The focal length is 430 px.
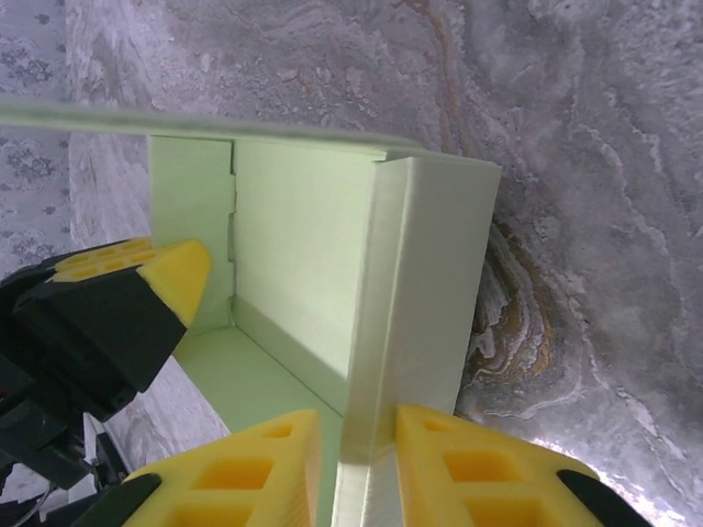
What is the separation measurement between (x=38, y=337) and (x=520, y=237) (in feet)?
0.59

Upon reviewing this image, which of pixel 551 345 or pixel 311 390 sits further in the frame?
pixel 311 390

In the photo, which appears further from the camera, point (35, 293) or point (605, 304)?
point (35, 293)

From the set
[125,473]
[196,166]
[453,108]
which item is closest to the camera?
[453,108]

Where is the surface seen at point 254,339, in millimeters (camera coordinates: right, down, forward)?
(-50, 39, 218)

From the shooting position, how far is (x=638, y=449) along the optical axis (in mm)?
99

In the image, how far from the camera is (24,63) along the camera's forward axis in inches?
19.83

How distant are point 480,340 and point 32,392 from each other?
159 millimetres

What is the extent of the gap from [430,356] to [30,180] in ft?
2.08

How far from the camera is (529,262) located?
0.12 m

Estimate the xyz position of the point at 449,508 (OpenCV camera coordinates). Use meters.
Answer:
(0.013, 0.032, 0.055)

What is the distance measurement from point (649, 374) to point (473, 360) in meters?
0.05

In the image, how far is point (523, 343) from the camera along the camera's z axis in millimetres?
118

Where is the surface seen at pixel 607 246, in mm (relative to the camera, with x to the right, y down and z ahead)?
(60, -4, 101)

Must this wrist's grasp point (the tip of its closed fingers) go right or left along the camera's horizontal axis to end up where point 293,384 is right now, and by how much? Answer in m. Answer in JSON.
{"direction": "left", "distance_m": 0.027}

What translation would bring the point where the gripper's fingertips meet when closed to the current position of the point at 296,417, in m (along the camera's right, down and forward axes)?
(-0.012, -0.005, -0.009)

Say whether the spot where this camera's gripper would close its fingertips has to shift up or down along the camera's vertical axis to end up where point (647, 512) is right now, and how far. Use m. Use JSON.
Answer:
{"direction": "down", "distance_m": 0.023}

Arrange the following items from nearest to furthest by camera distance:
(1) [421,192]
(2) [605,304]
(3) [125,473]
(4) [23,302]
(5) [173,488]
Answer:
(5) [173,488], (1) [421,192], (2) [605,304], (4) [23,302], (3) [125,473]

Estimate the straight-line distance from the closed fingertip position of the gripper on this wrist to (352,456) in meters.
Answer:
0.008

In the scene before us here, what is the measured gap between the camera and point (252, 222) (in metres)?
0.20

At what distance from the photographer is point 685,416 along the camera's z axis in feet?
0.30

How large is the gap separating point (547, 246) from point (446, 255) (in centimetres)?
3.4

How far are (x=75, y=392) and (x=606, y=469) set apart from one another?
0.19 metres

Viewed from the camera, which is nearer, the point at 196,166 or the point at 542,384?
the point at 542,384

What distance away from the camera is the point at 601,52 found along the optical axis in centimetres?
9.9

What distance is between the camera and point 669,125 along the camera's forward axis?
0.09 m

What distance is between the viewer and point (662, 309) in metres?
0.09
